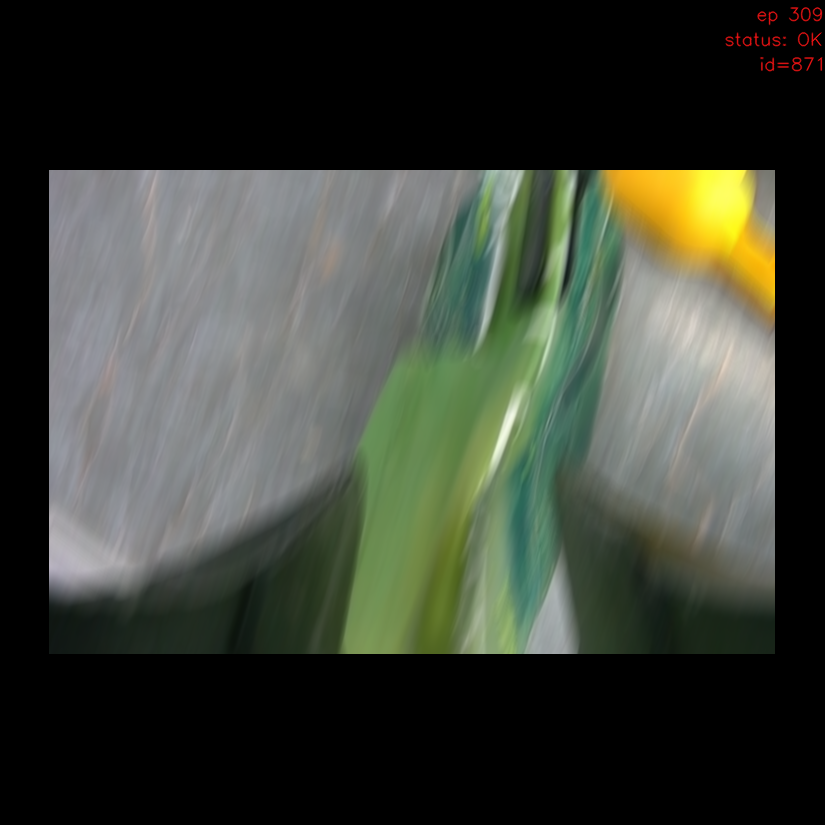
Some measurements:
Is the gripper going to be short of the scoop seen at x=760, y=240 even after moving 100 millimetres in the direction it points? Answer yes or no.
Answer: yes
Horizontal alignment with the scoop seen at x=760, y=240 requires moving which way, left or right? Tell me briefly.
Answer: Right, no doubt.
